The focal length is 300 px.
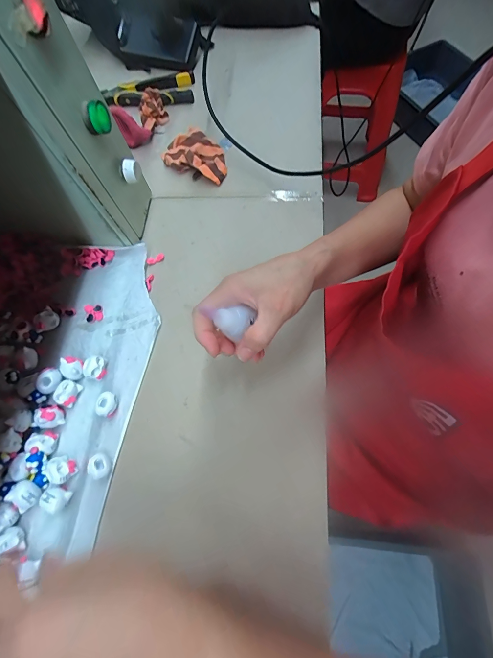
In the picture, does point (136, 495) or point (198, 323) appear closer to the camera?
point (198, 323)

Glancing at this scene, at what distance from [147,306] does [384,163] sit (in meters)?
1.247

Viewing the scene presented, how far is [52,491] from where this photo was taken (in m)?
0.280

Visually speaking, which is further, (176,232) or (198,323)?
(176,232)

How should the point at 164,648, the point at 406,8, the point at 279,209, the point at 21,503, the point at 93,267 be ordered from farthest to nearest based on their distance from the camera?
1. the point at 406,8
2. the point at 279,209
3. the point at 93,267
4. the point at 21,503
5. the point at 164,648

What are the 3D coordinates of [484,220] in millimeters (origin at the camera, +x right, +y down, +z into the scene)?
(156, -71, 196)

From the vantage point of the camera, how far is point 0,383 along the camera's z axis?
0.322m

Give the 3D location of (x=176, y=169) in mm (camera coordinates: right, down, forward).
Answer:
(-108, -245, 457)

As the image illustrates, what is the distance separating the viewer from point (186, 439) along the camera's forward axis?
32.1cm

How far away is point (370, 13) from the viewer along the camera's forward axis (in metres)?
0.819

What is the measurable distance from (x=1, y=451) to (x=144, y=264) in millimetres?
248

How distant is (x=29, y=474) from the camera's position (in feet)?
0.945

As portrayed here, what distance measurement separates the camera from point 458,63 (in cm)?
151.0

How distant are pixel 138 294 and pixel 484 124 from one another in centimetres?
36.4

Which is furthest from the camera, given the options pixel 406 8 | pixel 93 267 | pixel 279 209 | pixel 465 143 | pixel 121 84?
pixel 406 8

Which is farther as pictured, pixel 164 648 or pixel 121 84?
pixel 121 84

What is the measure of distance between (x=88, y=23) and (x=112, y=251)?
61.0cm

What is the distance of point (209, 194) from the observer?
436 mm

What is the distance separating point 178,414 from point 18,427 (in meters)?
0.154

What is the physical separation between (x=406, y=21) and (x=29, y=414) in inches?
48.31

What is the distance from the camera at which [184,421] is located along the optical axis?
12.86 inches

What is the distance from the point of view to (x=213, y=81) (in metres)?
0.529

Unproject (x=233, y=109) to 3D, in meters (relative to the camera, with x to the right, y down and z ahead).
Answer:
(-0.024, -0.387, 0.526)
